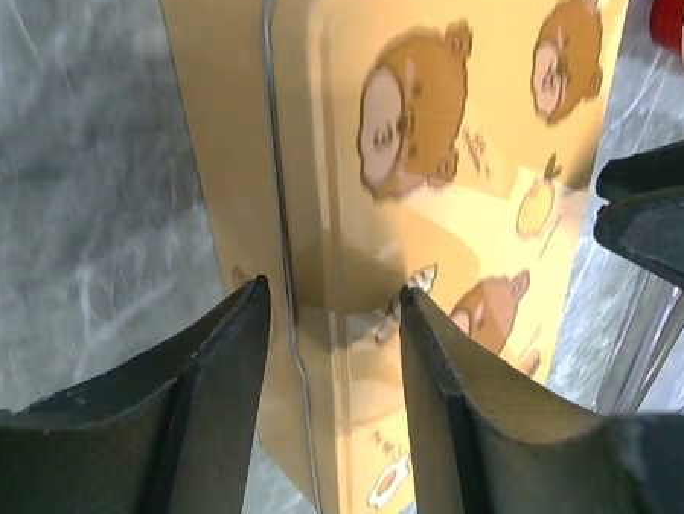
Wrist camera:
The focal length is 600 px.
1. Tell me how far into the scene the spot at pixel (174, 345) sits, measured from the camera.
approximately 10.2 cm
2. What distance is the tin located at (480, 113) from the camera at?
approximately 14.4 cm
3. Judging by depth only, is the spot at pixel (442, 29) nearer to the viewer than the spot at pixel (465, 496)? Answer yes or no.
no
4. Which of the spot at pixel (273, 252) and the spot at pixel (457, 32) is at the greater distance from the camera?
the spot at pixel (273, 252)
